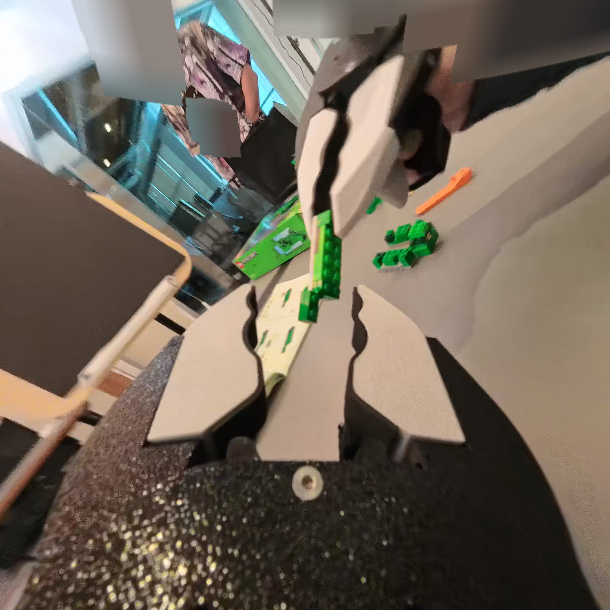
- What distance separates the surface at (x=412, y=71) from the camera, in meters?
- About 0.121 meters from the camera.
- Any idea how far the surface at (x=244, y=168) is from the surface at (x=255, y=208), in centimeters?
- The distance is about 247.6 centimeters.
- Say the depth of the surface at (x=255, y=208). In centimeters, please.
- Roughly 370.7 centimeters.
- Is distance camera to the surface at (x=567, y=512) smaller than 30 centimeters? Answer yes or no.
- yes
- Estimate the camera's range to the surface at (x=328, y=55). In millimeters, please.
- It's 175 millimeters away.
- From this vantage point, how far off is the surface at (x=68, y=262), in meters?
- The depth is 0.417 meters.
